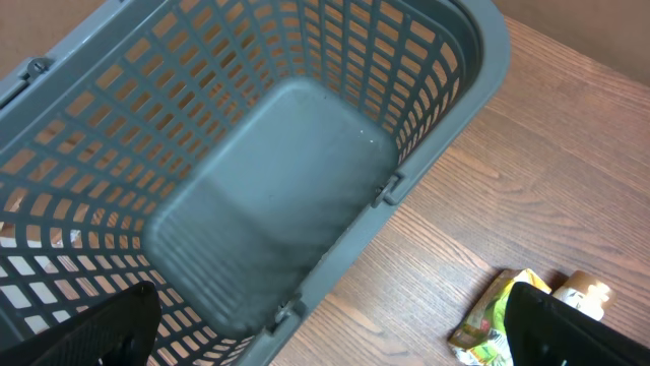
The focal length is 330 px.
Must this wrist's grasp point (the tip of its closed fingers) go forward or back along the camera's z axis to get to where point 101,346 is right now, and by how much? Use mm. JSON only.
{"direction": "back", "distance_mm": 25}

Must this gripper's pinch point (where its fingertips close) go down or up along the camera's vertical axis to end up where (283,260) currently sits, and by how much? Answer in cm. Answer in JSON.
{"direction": "down", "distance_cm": 7.2}

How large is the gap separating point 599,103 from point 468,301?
1.214 feet

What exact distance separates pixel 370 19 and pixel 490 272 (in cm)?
36.4

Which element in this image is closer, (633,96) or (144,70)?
(144,70)

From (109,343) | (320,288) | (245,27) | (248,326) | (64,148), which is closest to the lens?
(109,343)

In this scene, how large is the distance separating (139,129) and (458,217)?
17.05 inches

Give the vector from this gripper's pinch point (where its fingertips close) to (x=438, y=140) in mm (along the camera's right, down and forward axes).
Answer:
(69, -60, 104)

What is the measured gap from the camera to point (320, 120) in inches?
20.10

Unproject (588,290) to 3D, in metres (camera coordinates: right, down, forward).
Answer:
(0.317, 0.128, 0.394)

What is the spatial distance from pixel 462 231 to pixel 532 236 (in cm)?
9.7

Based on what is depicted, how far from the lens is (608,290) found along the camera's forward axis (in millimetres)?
395

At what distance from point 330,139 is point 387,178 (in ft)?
0.340

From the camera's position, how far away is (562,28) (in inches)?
20.64

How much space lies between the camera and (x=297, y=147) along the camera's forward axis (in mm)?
501

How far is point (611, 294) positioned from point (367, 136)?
38.3 centimetres

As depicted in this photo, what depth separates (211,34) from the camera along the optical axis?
0.368 m

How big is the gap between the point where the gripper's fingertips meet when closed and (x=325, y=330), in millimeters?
397

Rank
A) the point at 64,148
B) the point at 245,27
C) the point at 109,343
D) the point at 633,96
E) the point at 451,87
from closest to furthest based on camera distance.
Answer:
the point at 109,343 < the point at 451,87 < the point at 64,148 < the point at 245,27 < the point at 633,96

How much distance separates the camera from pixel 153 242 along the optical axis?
47.4cm

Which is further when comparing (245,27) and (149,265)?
(149,265)

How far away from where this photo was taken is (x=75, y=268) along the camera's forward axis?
1.186 feet

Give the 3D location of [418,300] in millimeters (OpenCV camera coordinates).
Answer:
(128, 160, 454)

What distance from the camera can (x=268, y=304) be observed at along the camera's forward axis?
44.6 centimetres

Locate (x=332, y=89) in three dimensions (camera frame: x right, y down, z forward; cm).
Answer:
(1.0, -14.5, 50.7)

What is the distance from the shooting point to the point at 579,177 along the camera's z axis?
1.573 ft

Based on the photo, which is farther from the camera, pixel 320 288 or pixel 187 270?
pixel 187 270
